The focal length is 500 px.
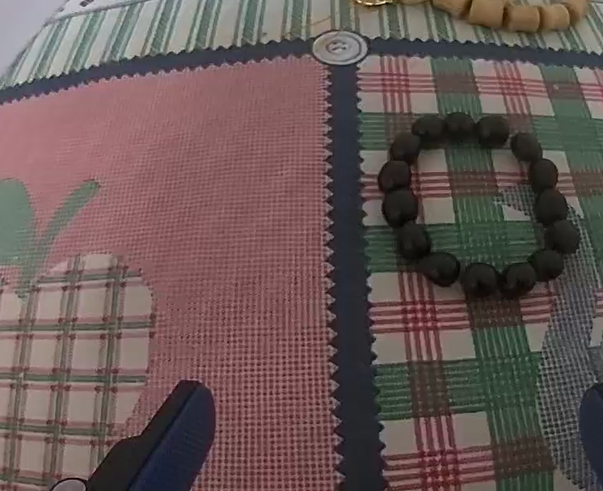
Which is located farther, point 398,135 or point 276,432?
point 398,135

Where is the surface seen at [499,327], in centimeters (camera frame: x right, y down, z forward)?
(6.3, 2.6, 14.9)

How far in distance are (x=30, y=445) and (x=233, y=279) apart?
9.4 centimetres

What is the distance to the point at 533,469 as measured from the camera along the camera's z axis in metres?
0.125

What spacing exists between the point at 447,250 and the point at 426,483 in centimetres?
7.7

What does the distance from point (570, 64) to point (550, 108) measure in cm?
3.5

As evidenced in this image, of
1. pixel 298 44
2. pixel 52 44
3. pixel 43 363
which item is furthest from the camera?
pixel 52 44

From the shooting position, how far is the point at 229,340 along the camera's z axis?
0.510 ft

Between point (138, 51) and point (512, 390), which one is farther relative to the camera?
point (138, 51)

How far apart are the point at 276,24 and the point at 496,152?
4.55 inches

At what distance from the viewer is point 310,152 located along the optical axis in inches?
7.21

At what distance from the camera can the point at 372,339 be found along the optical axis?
5.96 inches

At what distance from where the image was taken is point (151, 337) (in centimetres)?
15.8

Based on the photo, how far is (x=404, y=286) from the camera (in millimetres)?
158

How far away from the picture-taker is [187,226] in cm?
17.5

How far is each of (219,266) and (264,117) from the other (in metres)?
0.063

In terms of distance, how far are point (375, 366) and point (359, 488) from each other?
0.037m

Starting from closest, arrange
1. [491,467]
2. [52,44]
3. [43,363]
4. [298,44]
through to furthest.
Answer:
[491,467] → [43,363] → [298,44] → [52,44]

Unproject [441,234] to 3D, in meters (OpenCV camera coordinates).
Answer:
(0.048, -0.004, 0.166)

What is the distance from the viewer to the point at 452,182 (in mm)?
174

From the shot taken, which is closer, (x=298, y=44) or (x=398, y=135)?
(x=398, y=135)

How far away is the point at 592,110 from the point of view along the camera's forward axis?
18.4cm

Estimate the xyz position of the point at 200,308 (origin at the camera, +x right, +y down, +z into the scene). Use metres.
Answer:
(-0.034, 0.020, 0.161)
